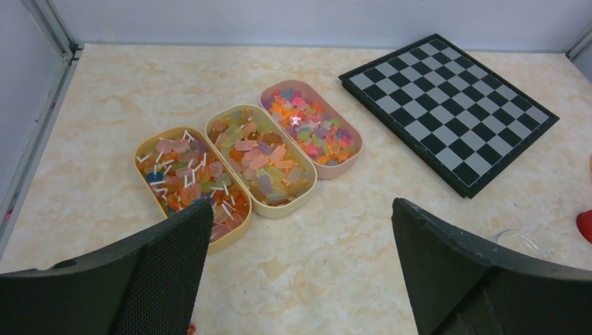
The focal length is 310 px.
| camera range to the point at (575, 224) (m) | 0.48 |
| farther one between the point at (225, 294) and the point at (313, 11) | point at (313, 11) |
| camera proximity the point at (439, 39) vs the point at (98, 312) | point at (98, 312) |
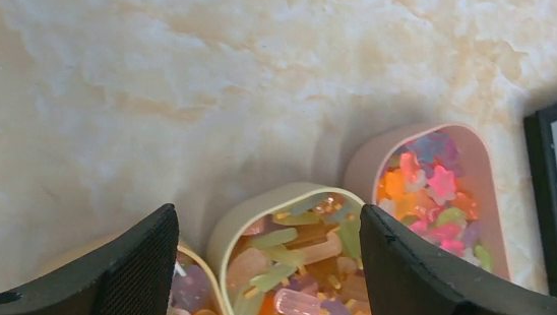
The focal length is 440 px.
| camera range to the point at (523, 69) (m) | 0.37 |
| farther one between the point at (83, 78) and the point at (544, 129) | point at (544, 129) |
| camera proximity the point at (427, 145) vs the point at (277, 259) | point at (277, 259) |
